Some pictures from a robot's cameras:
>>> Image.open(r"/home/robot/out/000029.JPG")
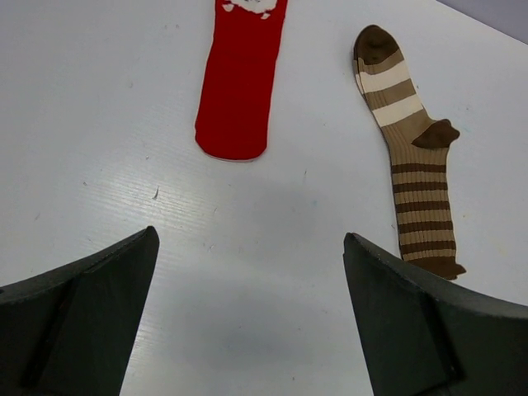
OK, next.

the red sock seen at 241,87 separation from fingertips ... 26 centimeters
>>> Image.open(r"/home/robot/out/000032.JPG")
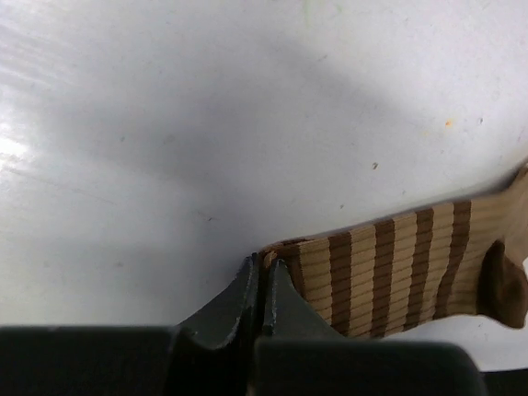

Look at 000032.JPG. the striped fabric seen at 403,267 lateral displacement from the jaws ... right: 7 centimeters
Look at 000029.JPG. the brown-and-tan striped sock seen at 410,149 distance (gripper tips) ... 33 centimeters
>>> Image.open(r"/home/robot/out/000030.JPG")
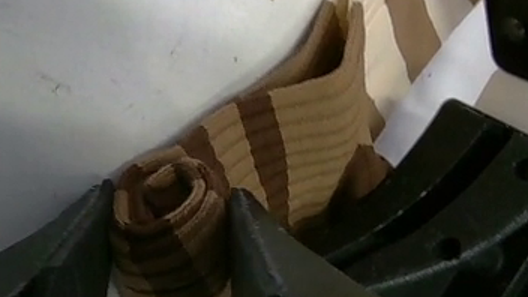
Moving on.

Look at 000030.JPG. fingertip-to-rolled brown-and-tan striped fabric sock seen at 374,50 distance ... 12 centimeters
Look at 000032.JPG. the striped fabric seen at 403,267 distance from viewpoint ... 19 centimeters
